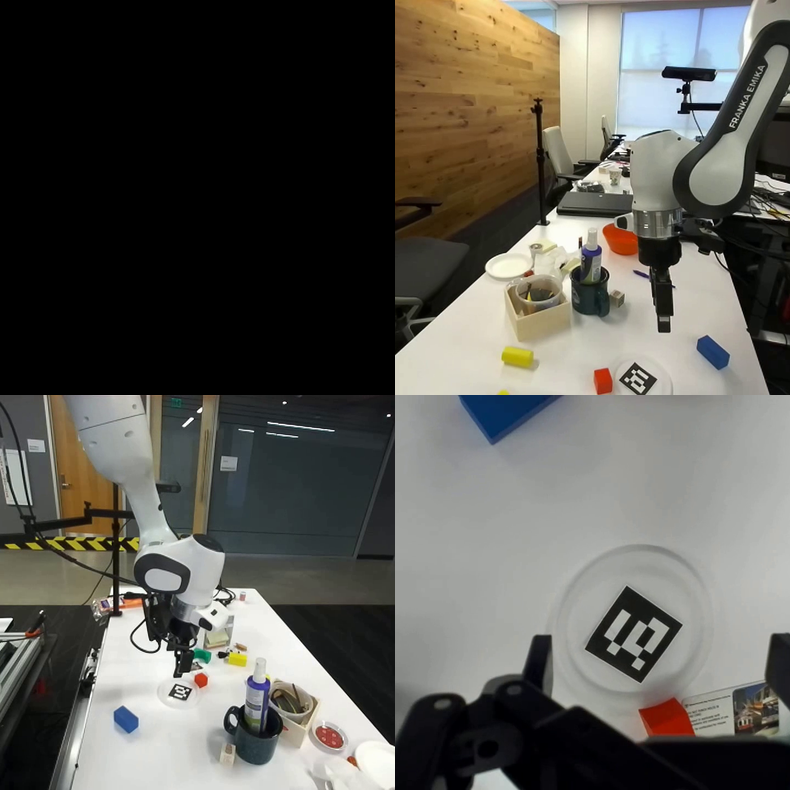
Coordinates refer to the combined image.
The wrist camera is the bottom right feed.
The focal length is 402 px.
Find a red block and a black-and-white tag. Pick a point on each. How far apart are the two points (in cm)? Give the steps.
Red block: at (666, 720), depth ≈ 29.1 cm
Black-and-white tag: at (634, 634), depth ≈ 30.0 cm
Offset across the image ≈ 6.5 cm
Depth offset = 30.0 - 29.1 = 0.9 cm
Straight-line distance = √(offset across the image² + depth offset²) = √(6.5² + 0.9²) = 6.6 cm
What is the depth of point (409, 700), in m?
0.283
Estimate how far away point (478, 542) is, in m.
0.266
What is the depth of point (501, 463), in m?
0.257
